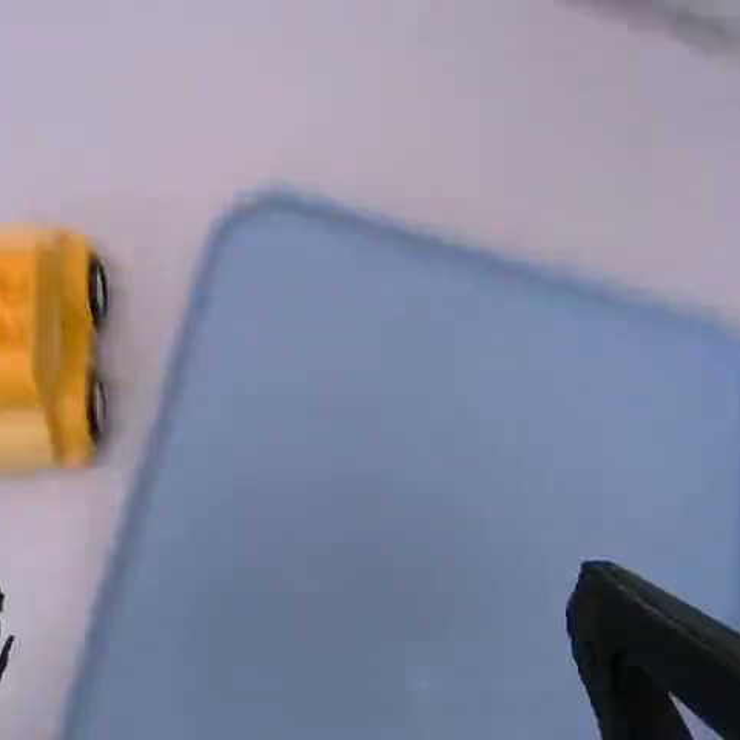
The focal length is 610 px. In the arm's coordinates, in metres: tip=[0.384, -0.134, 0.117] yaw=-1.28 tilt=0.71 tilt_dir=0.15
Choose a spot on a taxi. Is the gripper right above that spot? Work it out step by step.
Taxi: pixel (14, 349)
Where the gripper would land: (244, 556)
Offset right in the picture ≈ -0.082 m
Offset up in the picture ≈ 0.071 m
Picture right, in the arm's axes = (cos(yaw), sin(yaw)) = (cos(-1.28), sin(-1.28)) = (0.287, -0.958)
Picture up, in the arm's axes = (-sin(yaw), cos(yaw)) = (0.958, 0.287)
Move = offset right * picture right + offset up * picture up = -0.082 * (0.287, -0.958) + 0.071 * (0.958, 0.287) = (0.044, 0.099) m
New position = tip + move = (0.384, -0.134) + (0.044, 0.099) = (0.428, -0.035) m
Distance to move = sqrt(0.044^2 + 0.099^2) = 0.108 m
Lined up (within 0.02 m)? 0.108 >= 0.02, so no
